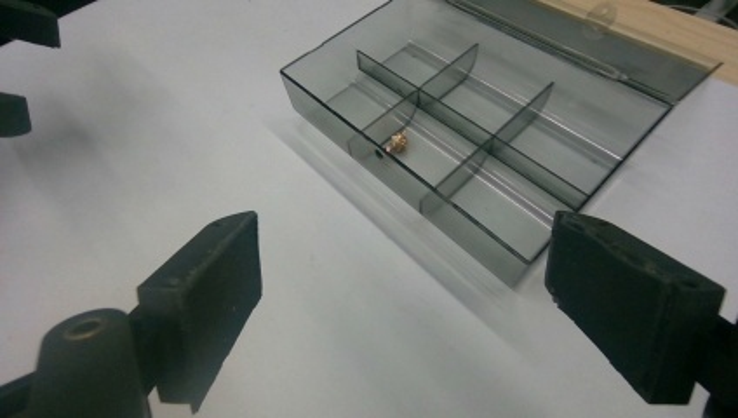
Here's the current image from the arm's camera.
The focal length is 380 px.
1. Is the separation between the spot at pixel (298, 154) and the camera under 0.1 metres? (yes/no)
no
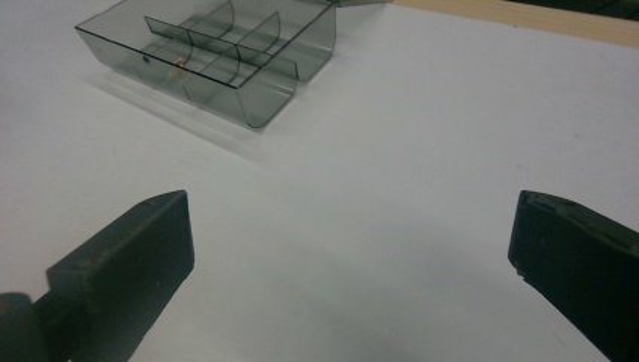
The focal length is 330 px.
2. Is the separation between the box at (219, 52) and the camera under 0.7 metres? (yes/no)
yes
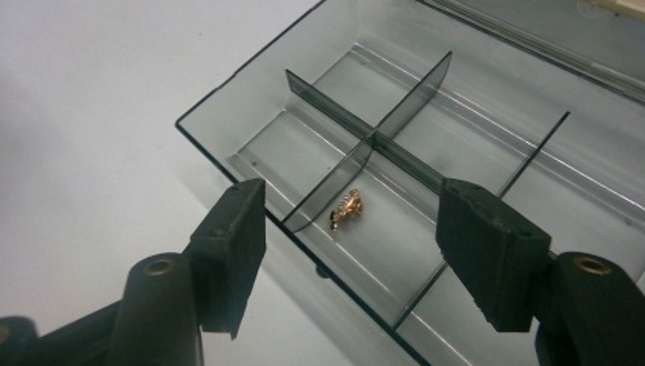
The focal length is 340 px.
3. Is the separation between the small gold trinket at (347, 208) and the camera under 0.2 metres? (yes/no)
yes
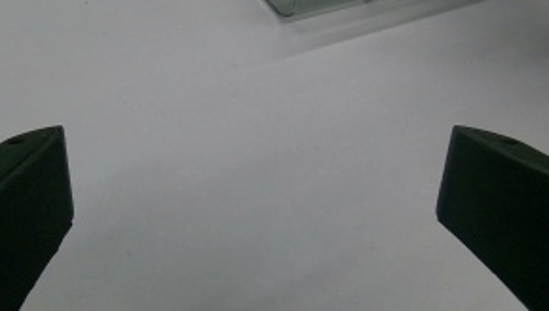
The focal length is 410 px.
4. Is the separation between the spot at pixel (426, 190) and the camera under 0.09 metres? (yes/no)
no
